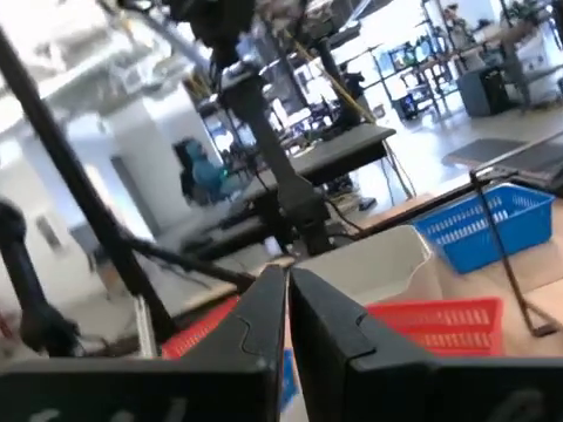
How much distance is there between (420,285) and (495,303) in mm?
104

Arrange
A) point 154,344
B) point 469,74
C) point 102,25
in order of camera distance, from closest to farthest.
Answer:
point 154,344
point 102,25
point 469,74

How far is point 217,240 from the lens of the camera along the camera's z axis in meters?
1.12

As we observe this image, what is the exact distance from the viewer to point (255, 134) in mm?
746

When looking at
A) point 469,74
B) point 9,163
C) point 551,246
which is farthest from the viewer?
point 469,74

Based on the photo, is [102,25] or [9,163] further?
[102,25]

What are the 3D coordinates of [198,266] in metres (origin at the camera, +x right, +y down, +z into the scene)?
(-0.166, 0.111, 0.745)

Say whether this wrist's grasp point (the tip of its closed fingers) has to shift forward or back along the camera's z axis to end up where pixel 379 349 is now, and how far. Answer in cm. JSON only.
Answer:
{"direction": "back", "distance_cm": 4.8}

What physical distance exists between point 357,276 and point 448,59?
400.6 centimetres

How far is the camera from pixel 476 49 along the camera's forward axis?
3820mm

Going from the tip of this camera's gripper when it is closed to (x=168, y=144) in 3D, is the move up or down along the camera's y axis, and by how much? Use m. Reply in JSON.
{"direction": "up", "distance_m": 0.662}

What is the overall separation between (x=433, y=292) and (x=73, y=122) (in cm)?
382.4

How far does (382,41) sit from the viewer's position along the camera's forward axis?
12.897 feet

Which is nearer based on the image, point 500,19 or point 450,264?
point 450,264

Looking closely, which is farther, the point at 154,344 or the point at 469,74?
the point at 469,74

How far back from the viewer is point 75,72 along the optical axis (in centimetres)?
341.5

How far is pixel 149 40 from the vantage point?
3542 millimetres

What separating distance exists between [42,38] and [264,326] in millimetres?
4145

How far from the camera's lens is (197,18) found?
0.36 m

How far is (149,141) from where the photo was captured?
3.60 meters

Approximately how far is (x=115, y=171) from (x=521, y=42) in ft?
13.00

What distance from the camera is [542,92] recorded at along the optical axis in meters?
3.65

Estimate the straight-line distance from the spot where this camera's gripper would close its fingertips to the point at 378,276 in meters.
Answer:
0.51

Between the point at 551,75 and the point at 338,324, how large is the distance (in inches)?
174.21

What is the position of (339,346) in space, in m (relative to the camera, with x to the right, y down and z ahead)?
(0.009, 0.022, 0.063)

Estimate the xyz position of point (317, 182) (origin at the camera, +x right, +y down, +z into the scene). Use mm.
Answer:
(94, -78, 1049)

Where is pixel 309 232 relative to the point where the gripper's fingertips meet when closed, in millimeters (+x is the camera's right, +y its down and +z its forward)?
(49, 23, 629)
